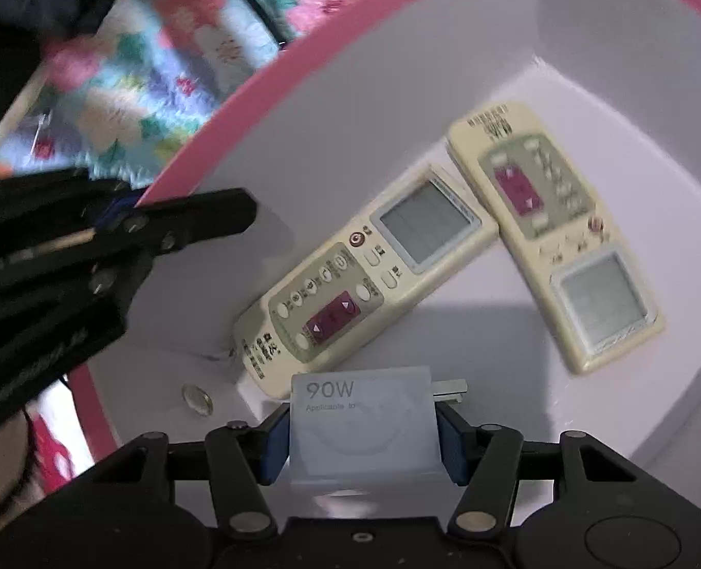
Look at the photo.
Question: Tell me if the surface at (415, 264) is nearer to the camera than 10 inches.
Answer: yes

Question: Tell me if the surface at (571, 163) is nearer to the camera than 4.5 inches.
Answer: no

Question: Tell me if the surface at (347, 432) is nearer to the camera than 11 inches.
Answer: yes

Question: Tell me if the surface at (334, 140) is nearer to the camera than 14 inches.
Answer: yes

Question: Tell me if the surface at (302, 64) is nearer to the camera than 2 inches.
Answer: no

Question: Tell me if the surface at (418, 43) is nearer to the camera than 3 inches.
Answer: no

